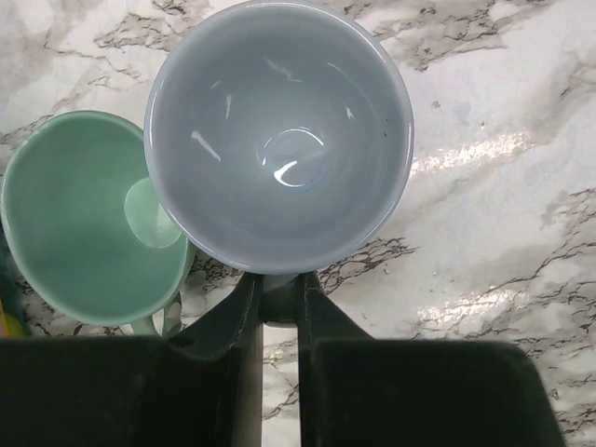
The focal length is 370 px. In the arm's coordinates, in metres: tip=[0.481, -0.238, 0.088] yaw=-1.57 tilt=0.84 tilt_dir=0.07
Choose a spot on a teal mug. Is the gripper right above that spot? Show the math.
Teal mug: pixel (96, 246)
Going straight down, the gripper lands at: (284, 273)
Offset right in the picture ≈ -0.108 m
Offset up in the picture ≈ 0.007 m
Picture right, in the arm's axes = (cos(yaw), sin(yaw)) = (cos(-1.57), sin(-1.57)) = (0.001, -1.000)
Picture up, in the arm's axes = (-sin(yaw), cos(yaw)) = (1.000, 0.001)
Move = offset right × picture right + offset up × picture up = -0.108 × (0.001, -1.000) + 0.007 × (1.000, 0.001) = (0.007, 0.108) m
Goal = tip + move = (0.481, -0.238) + (0.007, 0.108) = (0.488, -0.130) m
Distance to move = √(0.007² + 0.108²) = 0.108 m
Lined up (within 0.02 m)? 0.108 ≥ 0.02, so no
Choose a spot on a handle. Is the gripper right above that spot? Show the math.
Handle: pixel (143, 326)
Going straight down, the gripper lands at: (284, 273)
Offset right in the picture ≈ -0.068 m
Offset up in the picture ≈ -0.028 m
Picture right, in the arm's axes = (cos(yaw), sin(yaw)) = (cos(-1.57), sin(-1.57)) = (0.001, -1.000)
Picture up, in the arm's axes = (-sin(yaw), cos(yaw)) = (1.000, 0.001)
Move = offset right × picture right + offset up × picture up = -0.068 × (0.001, -1.000) + (-0.028) × (1.000, 0.001) = (-0.028, 0.068) m
Goal = tip + move = (0.481, -0.238) + (-0.028, 0.068) = (0.453, -0.170) m
Distance to move = √((-0.028)² + 0.068²) = 0.074 m
Lined up (within 0.02 m)? 0.074 ≥ 0.02, so no
